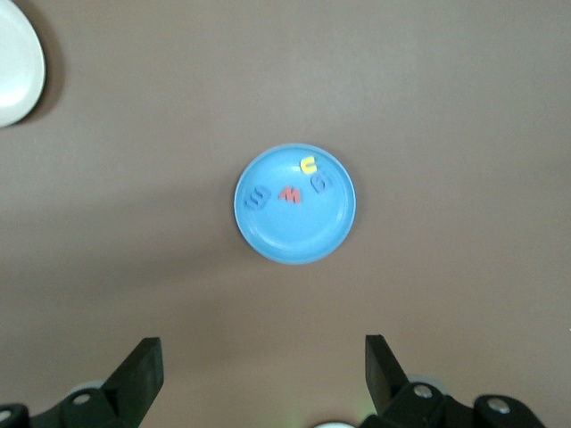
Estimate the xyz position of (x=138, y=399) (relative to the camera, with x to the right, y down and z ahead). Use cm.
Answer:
(-5.4, 6.8, 12.5)

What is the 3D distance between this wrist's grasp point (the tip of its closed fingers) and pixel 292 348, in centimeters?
52.5

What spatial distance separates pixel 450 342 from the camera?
654 millimetres

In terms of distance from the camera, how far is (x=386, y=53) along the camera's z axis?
20.95 inches

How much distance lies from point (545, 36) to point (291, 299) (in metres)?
0.589

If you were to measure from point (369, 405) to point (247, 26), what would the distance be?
722 millimetres

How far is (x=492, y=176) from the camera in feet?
1.899

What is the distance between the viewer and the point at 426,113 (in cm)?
55.4

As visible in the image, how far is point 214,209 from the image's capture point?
586 mm

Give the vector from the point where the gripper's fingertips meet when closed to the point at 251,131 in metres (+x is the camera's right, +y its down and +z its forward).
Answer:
(-0.048, -0.195, 0.394)

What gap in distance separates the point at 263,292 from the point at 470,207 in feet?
1.285

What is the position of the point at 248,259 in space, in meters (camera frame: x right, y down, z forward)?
(-0.069, 0.078, 0.608)

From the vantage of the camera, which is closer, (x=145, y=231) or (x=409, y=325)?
(x=145, y=231)

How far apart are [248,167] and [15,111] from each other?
37.0 centimetres

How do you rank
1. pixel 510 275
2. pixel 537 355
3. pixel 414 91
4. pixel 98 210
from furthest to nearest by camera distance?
pixel 537 355 → pixel 510 275 → pixel 98 210 → pixel 414 91

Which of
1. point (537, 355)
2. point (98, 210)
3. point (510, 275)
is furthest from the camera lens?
point (537, 355)

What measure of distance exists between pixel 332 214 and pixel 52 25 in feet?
1.707

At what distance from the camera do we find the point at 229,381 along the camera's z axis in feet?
2.189

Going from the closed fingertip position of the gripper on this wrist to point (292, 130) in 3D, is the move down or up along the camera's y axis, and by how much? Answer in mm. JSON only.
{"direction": "up", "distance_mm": 197}

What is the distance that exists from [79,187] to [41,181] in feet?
0.208

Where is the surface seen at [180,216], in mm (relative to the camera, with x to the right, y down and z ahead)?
(-182, 1, 588)

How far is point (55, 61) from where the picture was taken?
52.7 centimetres

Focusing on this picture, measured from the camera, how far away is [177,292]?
622 mm

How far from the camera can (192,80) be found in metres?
0.538

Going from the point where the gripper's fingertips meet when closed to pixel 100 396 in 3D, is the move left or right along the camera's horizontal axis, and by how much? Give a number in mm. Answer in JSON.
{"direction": "left", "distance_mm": 47}

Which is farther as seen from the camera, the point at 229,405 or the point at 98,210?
the point at 229,405

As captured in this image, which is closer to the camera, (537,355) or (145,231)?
(145,231)
